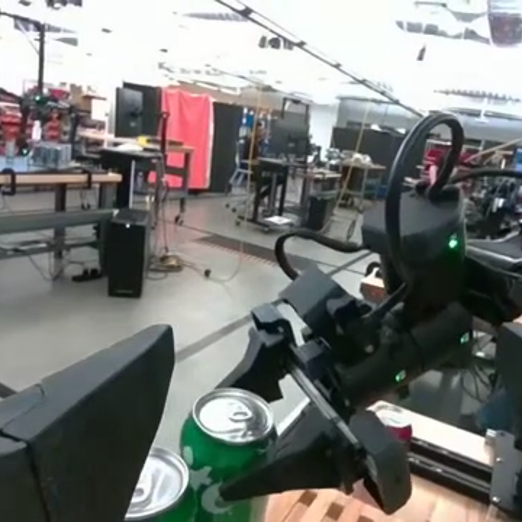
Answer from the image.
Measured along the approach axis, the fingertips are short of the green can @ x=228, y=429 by 14.4 cm.
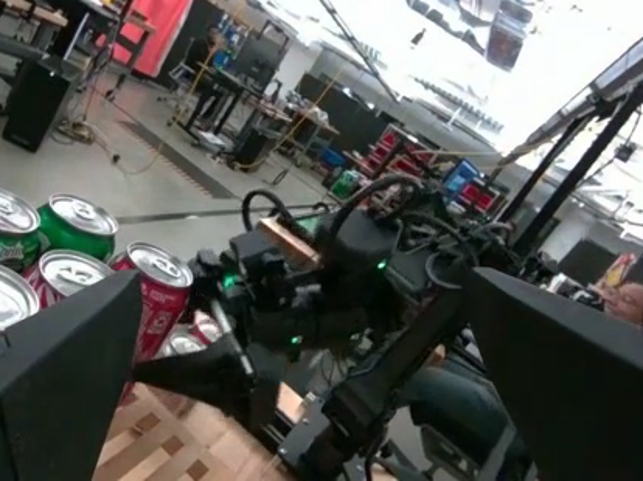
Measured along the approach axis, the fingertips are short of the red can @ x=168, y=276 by 22.6 cm.
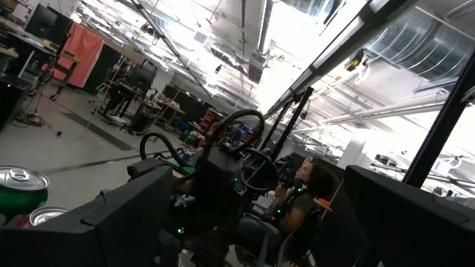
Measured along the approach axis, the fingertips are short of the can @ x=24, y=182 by 12.6 cm.
